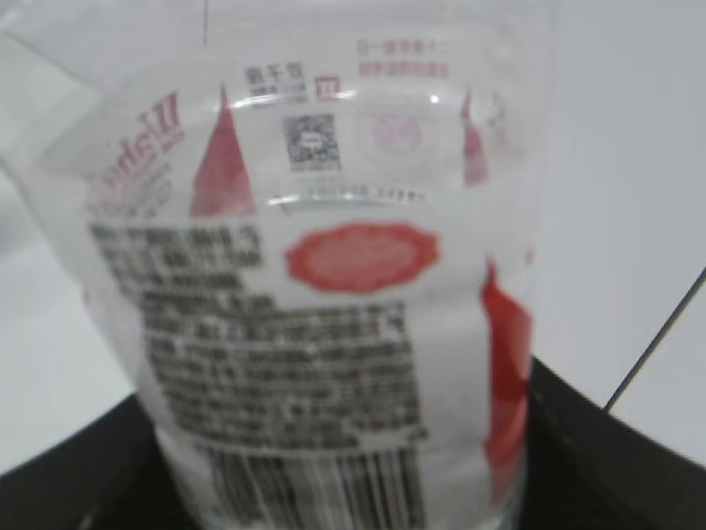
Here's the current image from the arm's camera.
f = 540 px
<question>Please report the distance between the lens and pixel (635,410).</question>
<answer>0.305 meters</answer>
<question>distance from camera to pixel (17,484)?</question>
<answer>0.065 meters</answer>
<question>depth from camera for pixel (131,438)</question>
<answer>0.076 meters</answer>
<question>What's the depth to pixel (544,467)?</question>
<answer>0.075 meters</answer>
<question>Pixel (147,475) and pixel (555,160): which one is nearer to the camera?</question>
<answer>Pixel (147,475)</answer>
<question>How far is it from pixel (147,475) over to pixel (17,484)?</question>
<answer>0.015 meters</answer>
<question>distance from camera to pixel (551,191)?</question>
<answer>0.290 meters</answer>
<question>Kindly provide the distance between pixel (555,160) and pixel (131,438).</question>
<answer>0.259 meters</answer>
